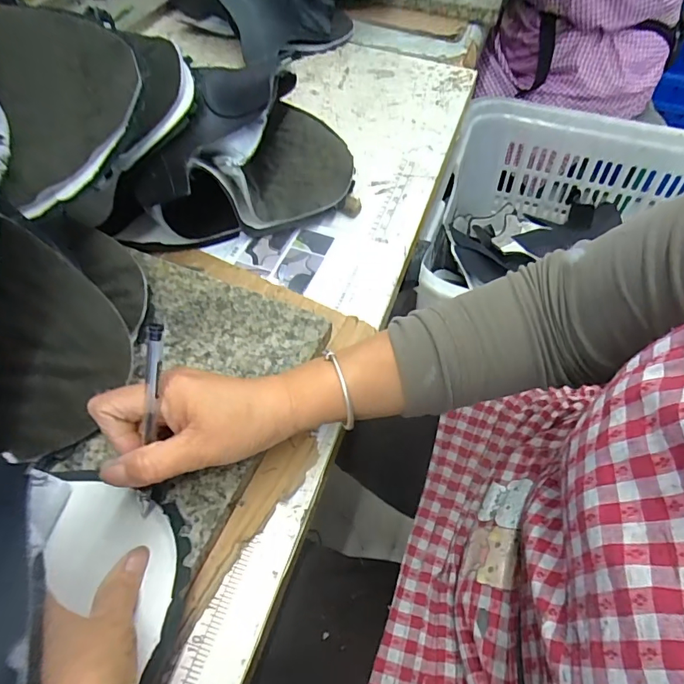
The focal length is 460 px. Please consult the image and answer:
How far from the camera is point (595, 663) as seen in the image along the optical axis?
0.601 ft

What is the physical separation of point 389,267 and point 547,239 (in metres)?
0.548

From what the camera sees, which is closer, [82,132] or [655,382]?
[655,382]

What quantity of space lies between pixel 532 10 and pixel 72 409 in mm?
1131

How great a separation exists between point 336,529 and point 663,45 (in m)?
1.243

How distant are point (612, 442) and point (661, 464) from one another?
0.026 meters

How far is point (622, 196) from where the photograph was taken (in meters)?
0.948

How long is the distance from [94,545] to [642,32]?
1245 millimetres

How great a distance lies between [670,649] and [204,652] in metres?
0.272

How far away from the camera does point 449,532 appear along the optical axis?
16.53 inches

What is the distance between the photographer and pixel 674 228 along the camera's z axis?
0.815 feet

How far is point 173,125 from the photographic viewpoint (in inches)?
18.01

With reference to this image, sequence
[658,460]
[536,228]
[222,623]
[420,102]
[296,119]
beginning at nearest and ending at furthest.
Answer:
1. [658,460]
2. [222,623]
3. [296,119]
4. [420,102]
5. [536,228]

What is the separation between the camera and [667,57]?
948 millimetres

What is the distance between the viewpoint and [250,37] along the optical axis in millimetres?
715

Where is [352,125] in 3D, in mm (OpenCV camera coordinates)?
(18, -305, 662)

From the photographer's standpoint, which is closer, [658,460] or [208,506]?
[658,460]

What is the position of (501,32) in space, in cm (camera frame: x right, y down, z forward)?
(36.7, -70.4, 105.3)

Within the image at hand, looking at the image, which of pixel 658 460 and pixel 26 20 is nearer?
pixel 658 460

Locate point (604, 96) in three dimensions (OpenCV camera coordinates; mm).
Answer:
(566, -526, 973)

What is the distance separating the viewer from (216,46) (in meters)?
0.779

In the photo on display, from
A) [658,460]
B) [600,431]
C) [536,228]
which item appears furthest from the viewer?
[536,228]

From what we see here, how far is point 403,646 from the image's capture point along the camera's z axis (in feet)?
1.179
